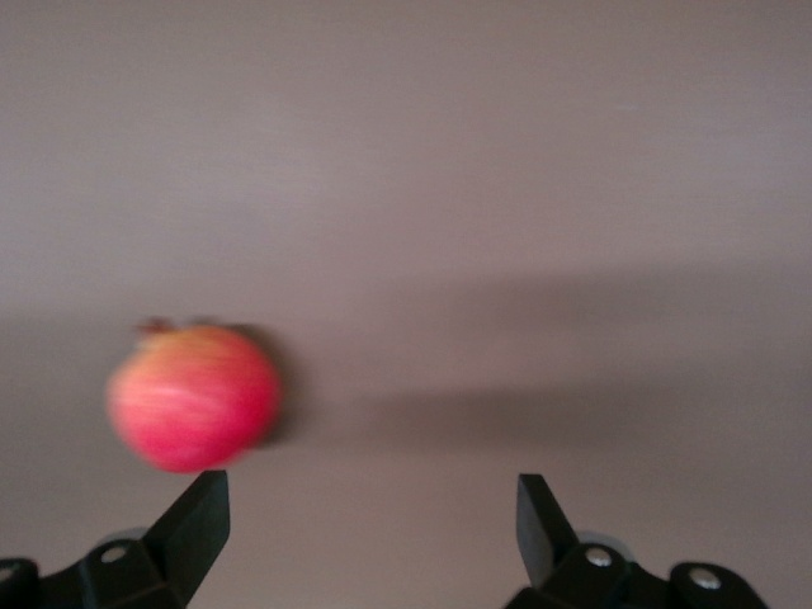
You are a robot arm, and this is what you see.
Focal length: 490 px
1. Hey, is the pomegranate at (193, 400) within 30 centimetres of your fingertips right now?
Yes
